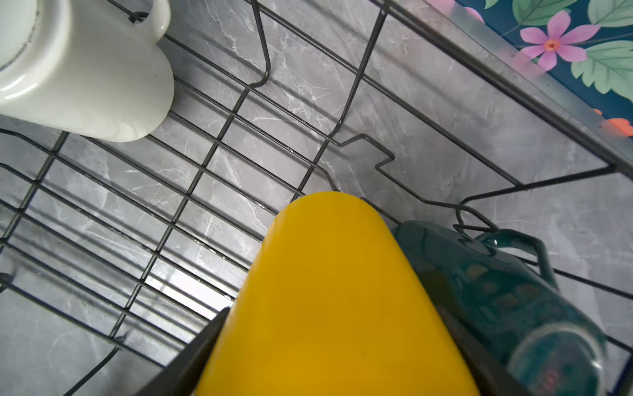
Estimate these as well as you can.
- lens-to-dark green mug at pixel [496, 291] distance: 9.7cm
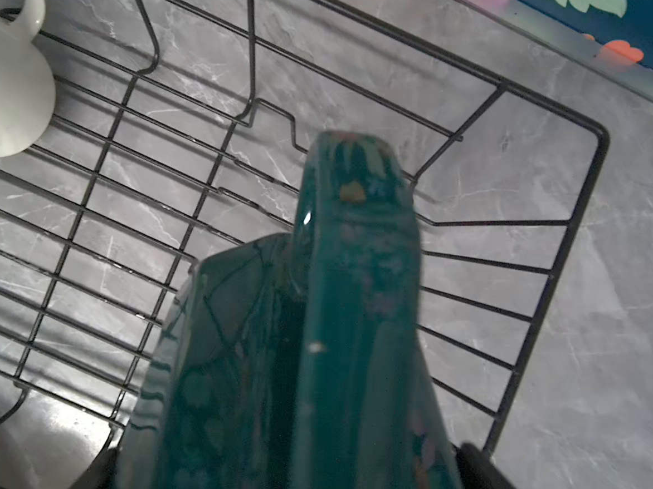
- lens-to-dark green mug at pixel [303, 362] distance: 6.4cm
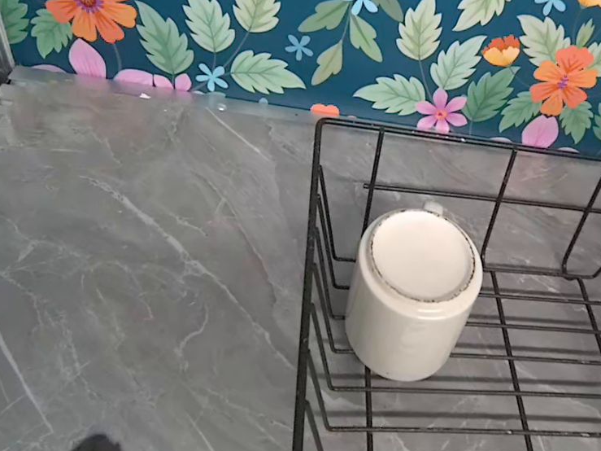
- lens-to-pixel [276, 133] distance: 56.3cm
